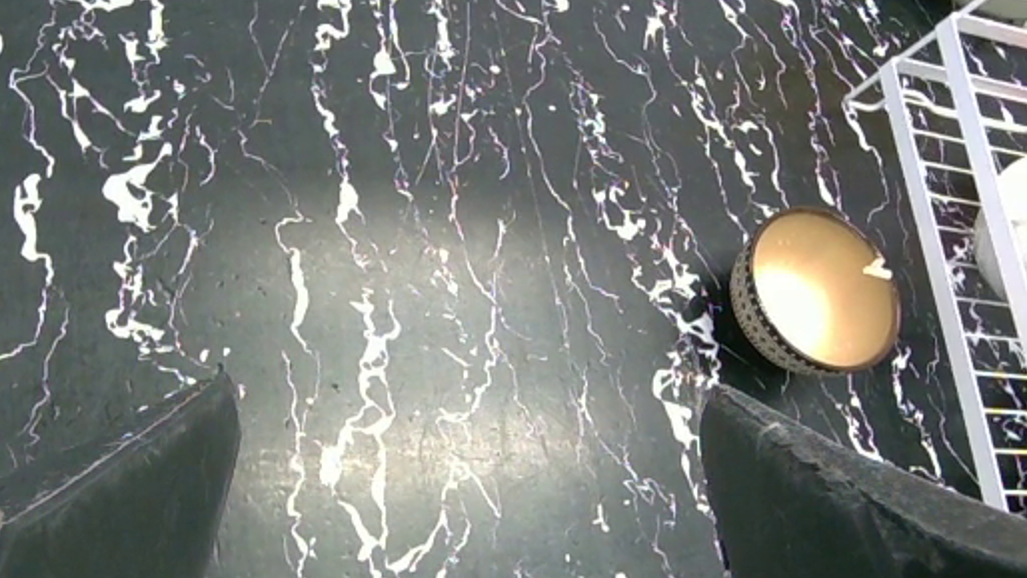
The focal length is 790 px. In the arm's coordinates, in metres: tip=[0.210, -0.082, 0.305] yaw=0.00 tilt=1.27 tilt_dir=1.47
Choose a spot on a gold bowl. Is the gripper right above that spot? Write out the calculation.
Gold bowl: at (812, 285)
Where the gripper would land: (307, 529)
Offset right in the picture ≈ 0.320 m
Offset up in the picture ≈ 0.168 m
Picture right, in the arm's axes = (cos(yaw), sin(yaw)) = (cos(0.00), sin(0.00)) = (1.000, 0.000)
Picture up, in the arm's axes = (-sin(yaw), cos(yaw)) = (0.000, 1.000)
Move = offset right × picture right + offset up × picture up = 0.320 × (1.000, 0.000) + 0.168 × (0.000, 1.000) = (0.320, 0.168) m
New position = tip + move = (0.210, -0.082) + (0.320, 0.168) = (0.530, 0.086) m
Length of the move = √(0.320² + 0.168²) = 0.361 m
Lined up (within 0.02 m)? 0.361 ≥ 0.02, so no
